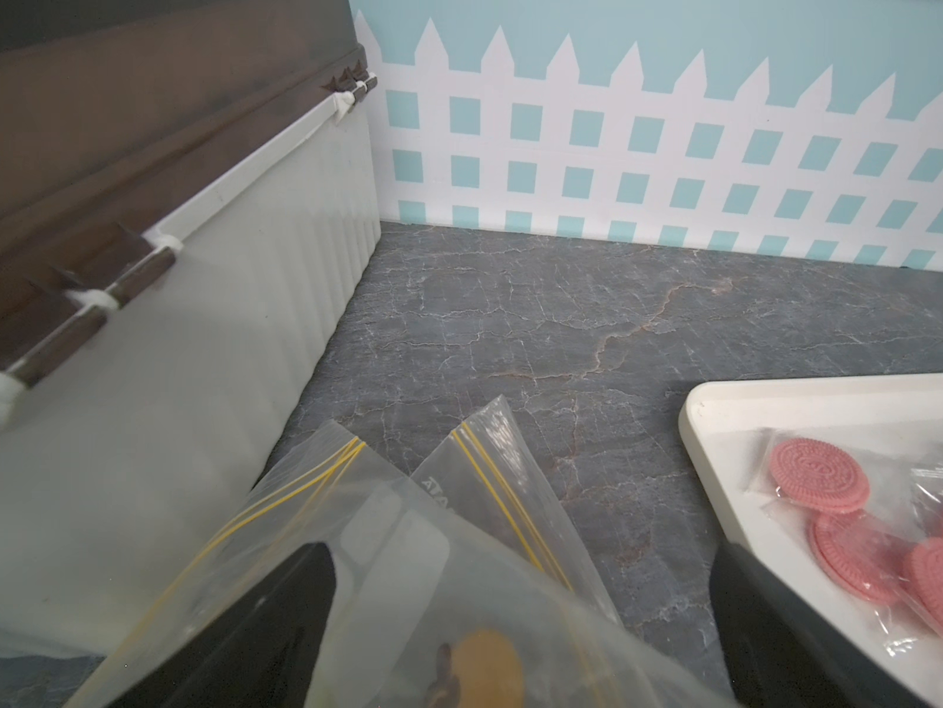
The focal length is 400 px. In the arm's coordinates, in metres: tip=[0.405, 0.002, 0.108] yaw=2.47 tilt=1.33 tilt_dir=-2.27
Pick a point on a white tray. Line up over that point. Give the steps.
White tray: pixel (884, 414)
Spot straight below the gripper: (495, 674)
Gap right in the image ≈ 0.258 m
Gap up in the image ≈ 0.133 m
Image right, in the arm's axes = (cos(yaw), sin(yaw)) = (cos(2.47), sin(2.47)) = (-0.783, 0.622)
Image up, in the arm's axes = (-sin(yaw), cos(yaw)) = (-0.622, -0.783)
Move = gap right × image right + gap up × image up = 0.258 × (-0.783, 0.622) + 0.133 × (-0.622, -0.783) = (-0.285, 0.056) m
New position = tip + move = (0.405, 0.002) + (-0.285, 0.056) = (0.120, 0.058) m
Length of the move = √((-0.285)² + 0.056²) = 0.290 m
Lined up already (within 0.02 m)? 0.290 ≥ 0.02, so no
